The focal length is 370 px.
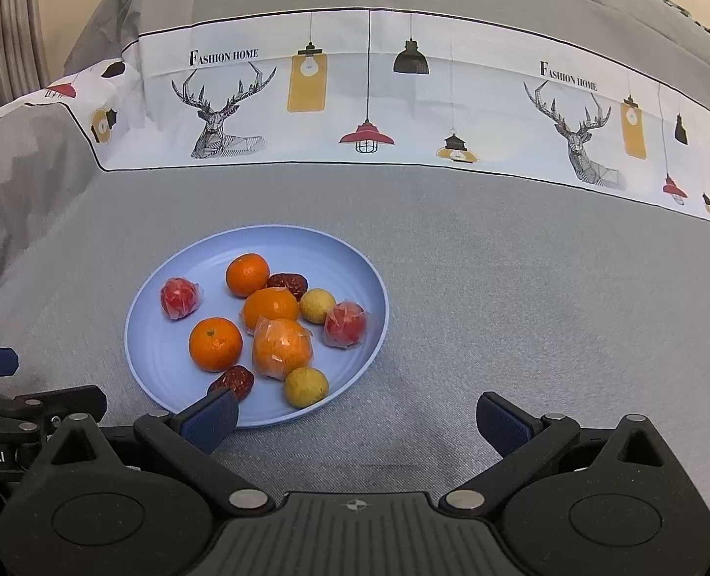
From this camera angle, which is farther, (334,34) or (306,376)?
(334,34)

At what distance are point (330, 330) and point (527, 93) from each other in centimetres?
55.5

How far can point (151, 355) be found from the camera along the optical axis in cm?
24.1

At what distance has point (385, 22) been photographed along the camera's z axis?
495mm

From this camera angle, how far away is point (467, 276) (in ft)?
1.06

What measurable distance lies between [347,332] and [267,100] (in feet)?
1.55

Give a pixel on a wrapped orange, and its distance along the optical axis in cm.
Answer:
(281, 348), 21.9 cm

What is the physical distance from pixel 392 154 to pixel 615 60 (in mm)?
529

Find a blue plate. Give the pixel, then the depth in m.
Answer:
[164,365], 0.242 m

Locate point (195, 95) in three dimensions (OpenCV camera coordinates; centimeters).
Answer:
(-28.4, -34.7, 54.7)

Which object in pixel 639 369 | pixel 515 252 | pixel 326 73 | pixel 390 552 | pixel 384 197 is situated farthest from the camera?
pixel 326 73

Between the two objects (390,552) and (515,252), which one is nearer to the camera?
(390,552)

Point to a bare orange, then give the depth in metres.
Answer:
(270, 308), 0.249 metres

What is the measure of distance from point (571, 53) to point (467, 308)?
22.96 inches

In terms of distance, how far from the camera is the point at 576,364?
0.816 feet

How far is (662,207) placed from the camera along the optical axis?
48.0cm

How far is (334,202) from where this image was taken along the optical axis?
0.41 m

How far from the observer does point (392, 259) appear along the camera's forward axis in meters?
0.34

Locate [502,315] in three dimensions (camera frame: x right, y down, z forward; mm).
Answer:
(123, 22, 287)

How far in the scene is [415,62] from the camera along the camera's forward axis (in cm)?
51.5
